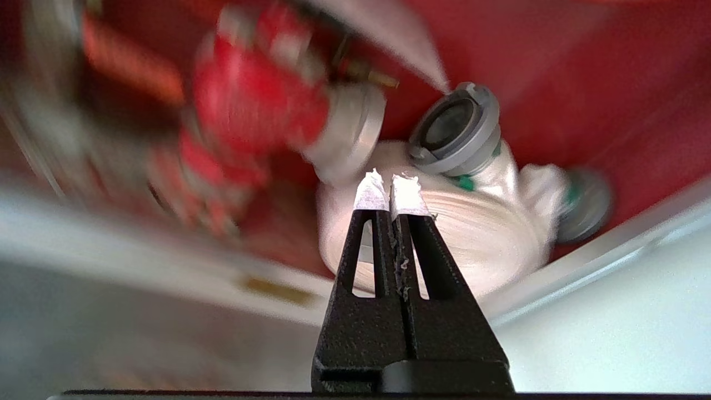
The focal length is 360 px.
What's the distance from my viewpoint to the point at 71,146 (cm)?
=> 33.2cm
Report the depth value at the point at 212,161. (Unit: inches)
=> 12.8in
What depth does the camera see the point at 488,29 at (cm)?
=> 37.0cm
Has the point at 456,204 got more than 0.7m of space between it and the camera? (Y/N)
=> N
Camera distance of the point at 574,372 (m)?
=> 0.396m
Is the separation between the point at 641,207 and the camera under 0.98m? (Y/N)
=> Y
